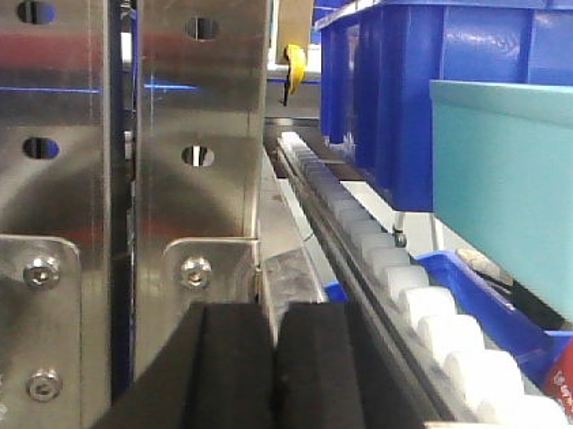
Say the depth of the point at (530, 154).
33.6 centimetres.
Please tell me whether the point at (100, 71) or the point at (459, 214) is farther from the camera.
The point at (459, 214).
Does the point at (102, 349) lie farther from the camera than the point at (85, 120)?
Yes.
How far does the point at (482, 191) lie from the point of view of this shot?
41.4 centimetres.
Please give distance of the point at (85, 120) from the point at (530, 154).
21.5 centimetres.
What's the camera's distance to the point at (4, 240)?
26.3 centimetres.
